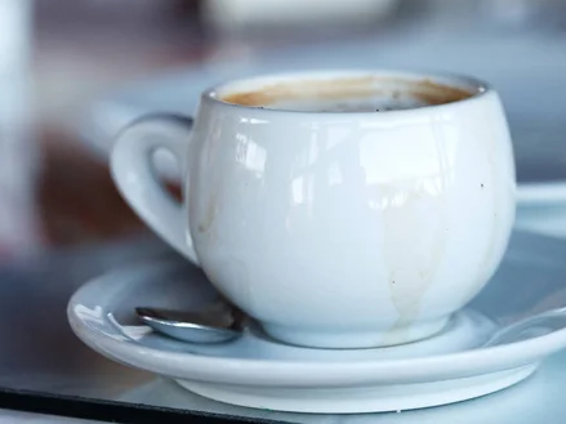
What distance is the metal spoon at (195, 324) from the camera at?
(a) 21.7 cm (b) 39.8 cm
(b) 39.8 cm
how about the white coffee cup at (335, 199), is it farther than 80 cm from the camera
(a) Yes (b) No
(b) No
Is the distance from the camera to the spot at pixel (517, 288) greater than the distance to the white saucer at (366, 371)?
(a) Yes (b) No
(a) Yes
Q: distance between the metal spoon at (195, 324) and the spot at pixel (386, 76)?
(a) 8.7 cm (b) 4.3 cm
(a) 8.7 cm
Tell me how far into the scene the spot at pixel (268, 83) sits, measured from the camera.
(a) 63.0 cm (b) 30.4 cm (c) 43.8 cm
(c) 43.8 cm
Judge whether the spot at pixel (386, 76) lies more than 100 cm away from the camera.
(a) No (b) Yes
(a) No
